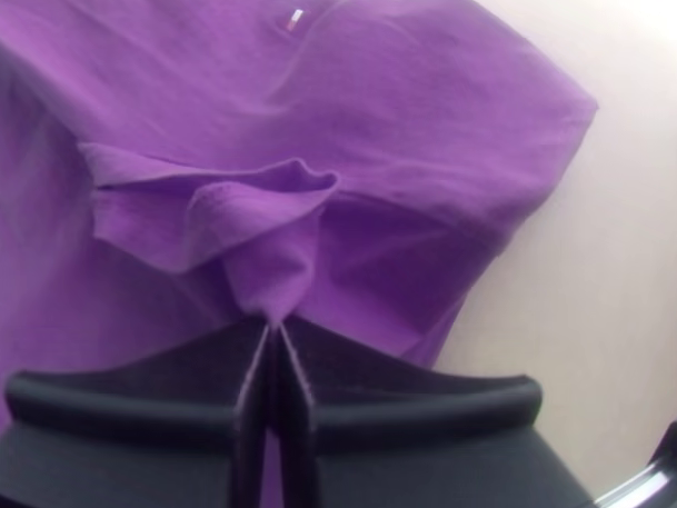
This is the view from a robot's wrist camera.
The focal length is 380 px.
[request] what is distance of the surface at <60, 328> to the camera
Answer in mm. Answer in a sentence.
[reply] In this image, the depth of the surface at <60, 328> is roughly 150 mm.
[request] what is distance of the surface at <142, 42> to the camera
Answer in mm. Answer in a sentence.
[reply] In this image, the depth of the surface at <142, 42> is roughly 156 mm.
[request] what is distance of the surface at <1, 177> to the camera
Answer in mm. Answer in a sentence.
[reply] In this image, the depth of the surface at <1, 177> is roughly 164 mm.
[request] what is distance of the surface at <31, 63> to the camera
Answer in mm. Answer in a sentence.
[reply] In this image, the depth of the surface at <31, 63> is roughly 149 mm.
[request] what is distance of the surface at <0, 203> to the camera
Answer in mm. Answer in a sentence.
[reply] In this image, the depth of the surface at <0, 203> is roughly 162 mm.
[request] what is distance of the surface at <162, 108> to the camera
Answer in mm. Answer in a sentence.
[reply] In this image, the depth of the surface at <162, 108> is roughly 153 mm.
